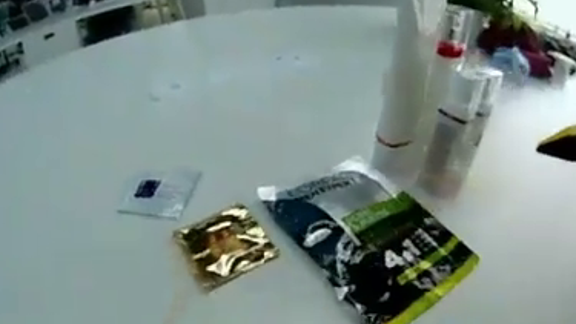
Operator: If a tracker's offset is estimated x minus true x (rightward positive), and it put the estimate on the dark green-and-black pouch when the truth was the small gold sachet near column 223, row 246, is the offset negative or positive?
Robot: positive
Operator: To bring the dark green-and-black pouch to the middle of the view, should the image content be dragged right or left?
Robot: left
